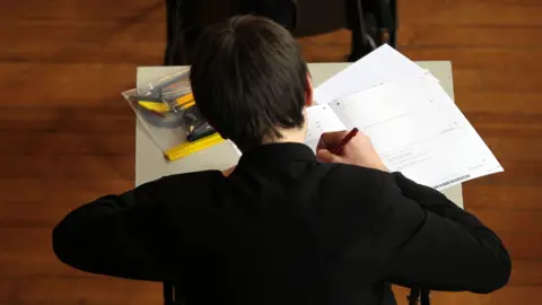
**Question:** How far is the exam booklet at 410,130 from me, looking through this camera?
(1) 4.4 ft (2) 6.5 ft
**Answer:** 2

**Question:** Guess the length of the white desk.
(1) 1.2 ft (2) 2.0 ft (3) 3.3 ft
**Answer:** 2

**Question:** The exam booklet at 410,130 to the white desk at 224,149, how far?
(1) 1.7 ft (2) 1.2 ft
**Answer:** 2

